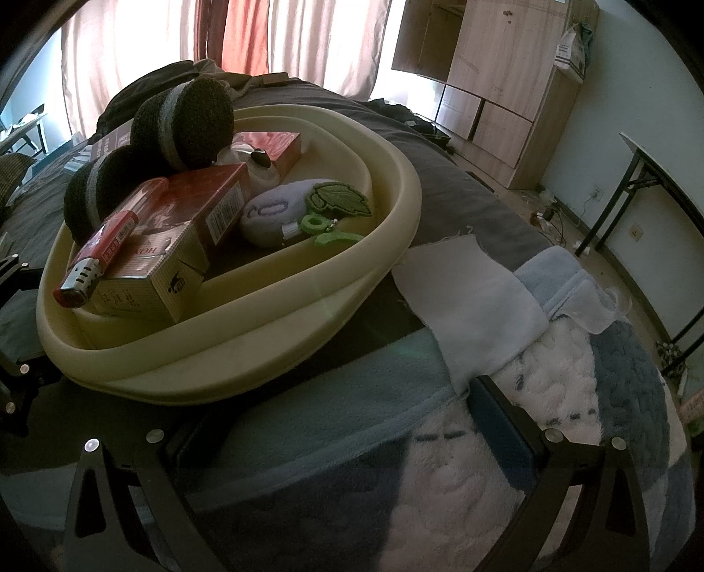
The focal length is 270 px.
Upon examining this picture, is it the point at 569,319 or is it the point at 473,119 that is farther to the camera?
the point at 473,119

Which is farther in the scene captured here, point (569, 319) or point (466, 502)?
point (569, 319)

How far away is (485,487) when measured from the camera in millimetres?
80

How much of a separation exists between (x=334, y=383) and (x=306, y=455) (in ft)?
0.10

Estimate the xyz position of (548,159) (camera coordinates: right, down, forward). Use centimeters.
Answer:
(134.7, -93.9, 135.5)

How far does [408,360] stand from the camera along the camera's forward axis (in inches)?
4.52

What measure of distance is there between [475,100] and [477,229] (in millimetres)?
1801

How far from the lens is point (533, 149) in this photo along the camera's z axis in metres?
1.23

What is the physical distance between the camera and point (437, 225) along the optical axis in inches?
7.04

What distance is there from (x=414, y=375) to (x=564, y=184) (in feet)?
6.80

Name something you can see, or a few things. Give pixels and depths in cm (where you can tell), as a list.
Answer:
- red lighter (101, 255)
- cream oval basin (247, 339): 7.9 cm
- white cloth (466, 299): 13.7 cm
- green leaf (337, 199)

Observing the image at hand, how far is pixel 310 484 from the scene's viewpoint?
0.271 ft

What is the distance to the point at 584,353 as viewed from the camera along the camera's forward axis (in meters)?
0.12

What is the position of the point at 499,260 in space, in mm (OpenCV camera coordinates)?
(96, -23, 160)

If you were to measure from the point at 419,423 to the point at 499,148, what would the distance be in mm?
1823

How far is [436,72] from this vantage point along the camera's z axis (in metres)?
1.38

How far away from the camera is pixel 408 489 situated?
0.08 m

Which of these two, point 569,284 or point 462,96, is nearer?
point 569,284
